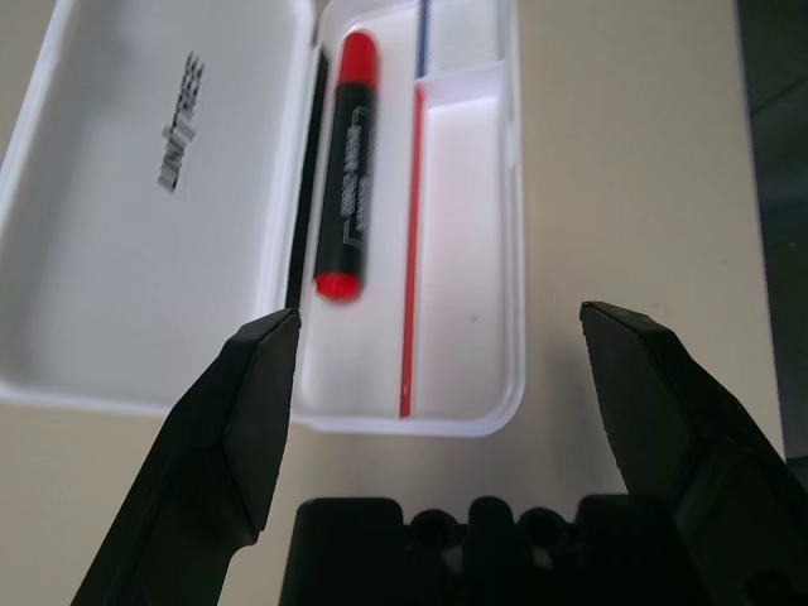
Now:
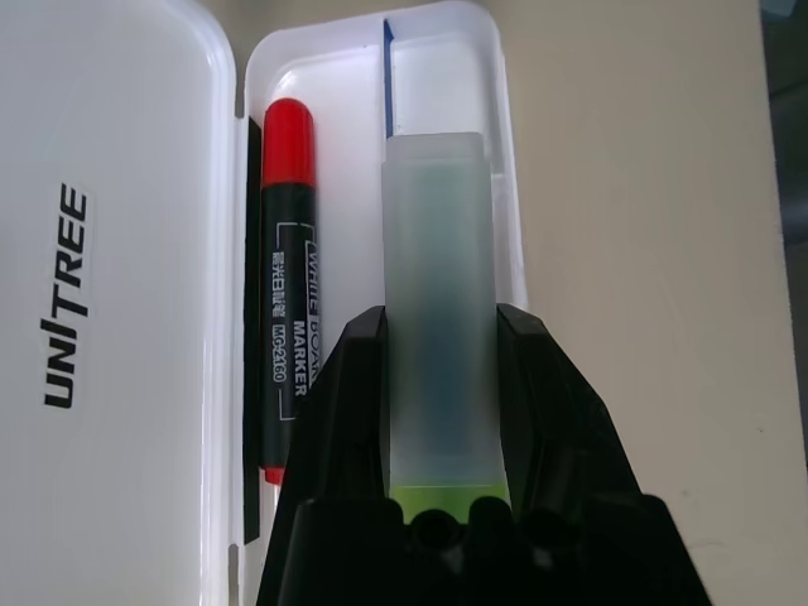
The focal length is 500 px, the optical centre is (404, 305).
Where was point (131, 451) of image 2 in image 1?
[209, 239]
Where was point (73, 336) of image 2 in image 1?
[183, 147]
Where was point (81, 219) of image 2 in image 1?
[199, 77]
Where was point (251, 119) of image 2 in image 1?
[322, 50]
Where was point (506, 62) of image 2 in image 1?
[521, 4]
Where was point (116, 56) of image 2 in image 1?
out of view
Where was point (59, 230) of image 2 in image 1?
[183, 79]
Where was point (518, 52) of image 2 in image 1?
out of view
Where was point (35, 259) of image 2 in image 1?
[168, 90]
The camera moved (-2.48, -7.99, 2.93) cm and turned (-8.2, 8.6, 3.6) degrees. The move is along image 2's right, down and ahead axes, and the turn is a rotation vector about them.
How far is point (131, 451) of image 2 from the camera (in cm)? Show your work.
Same point in image 1: (209, 239)
Lens distortion: small
Corrected for the turn = (209, 239) rotated by (8.2, -8.6, -3.6) degrees = (102, 173)
Shift in y = 173 - 451 = -278 px
Pixels from centre = 173 - 305 = -132 px
Depth = (focal length × move down - pixels from centre × move ahead) / shift = (500 × (-7.99) - (-132) × 2.93) / (-278) = (-3995 - (-386.76)) / (-278) = -3608.24 / (-278) = 13.0 cm
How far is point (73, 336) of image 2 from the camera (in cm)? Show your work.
Same point in image 1: (183, 147)
Lens distortion: small
Corrected for the turn = (183, 147) rotated by (8.2, -8.6, -3.6) degrees = (55, 65)
Shift in y = 65 - 336 = -271 px
Pixels from centre = 65 - 305 = -240 px
Depth = (focal length × move down - pixels from centre × move ahead) / shift = (500 × (-7.99) - (-240) × 2.93) / (-271) = (-3995 - (-703.2)) / (-271) = -3291.8 / (-271) = 12.1 cm
